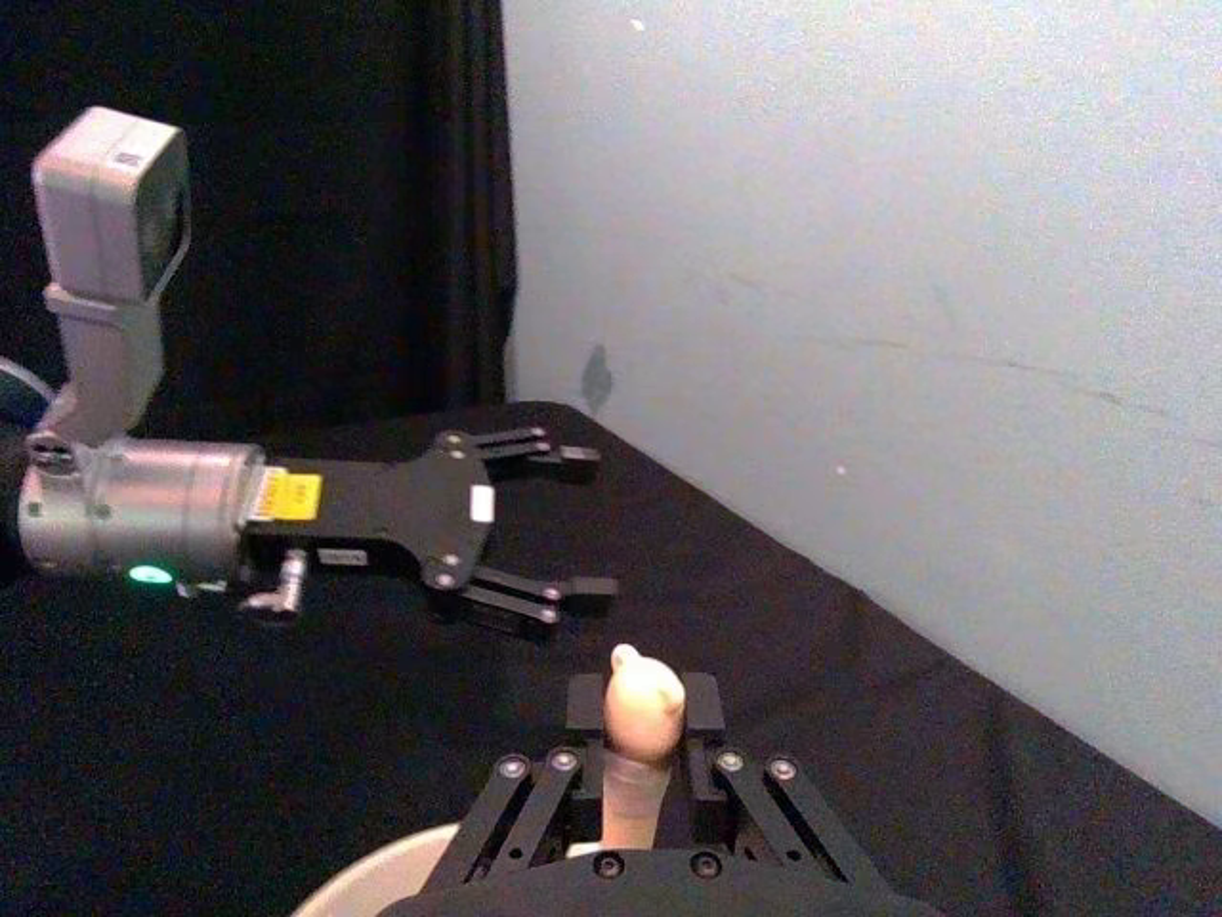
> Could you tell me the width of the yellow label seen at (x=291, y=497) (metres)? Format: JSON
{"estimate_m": 0.024}
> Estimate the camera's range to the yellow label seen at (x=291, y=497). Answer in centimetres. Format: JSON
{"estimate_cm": 30.3}
